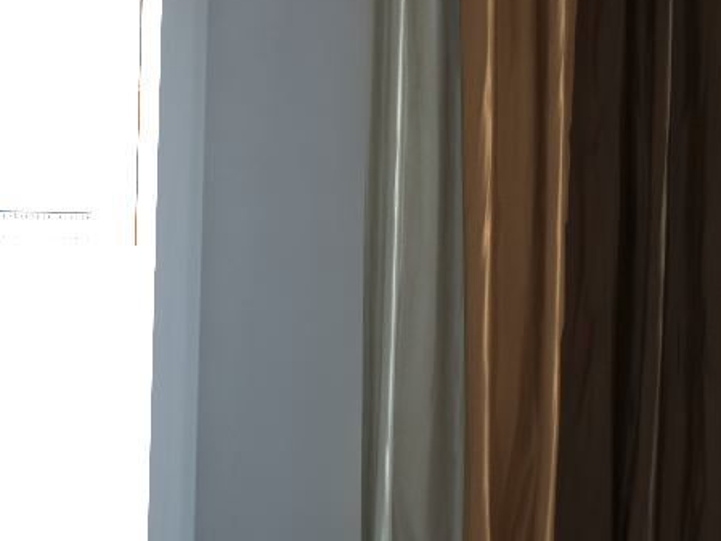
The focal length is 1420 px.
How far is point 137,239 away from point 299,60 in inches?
97.4

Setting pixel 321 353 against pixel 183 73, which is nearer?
pixel 183 73

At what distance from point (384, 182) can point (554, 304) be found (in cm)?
44

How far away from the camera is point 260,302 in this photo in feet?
9.96

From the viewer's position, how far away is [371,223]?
2.99 metres

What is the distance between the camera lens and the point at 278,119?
3013 millimetres

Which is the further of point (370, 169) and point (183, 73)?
point (370, 169)

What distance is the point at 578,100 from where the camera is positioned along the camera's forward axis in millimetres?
2982

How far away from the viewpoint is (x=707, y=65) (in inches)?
115

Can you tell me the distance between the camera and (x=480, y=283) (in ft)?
9.60

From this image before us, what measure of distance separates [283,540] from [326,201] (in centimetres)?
72

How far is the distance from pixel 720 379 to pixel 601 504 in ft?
1.18

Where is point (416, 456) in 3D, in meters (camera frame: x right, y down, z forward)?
(0.12, 0.39, 3.00)

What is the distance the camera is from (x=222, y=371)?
3041 mm

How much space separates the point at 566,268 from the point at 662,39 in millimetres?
518

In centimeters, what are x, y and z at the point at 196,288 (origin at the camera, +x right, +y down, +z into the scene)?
(-32, 3, 277)

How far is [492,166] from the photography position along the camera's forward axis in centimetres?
294

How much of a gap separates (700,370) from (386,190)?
75 centimetres

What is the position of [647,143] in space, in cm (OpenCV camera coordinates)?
(61, -27, 300)

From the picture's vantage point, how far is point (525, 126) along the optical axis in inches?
117
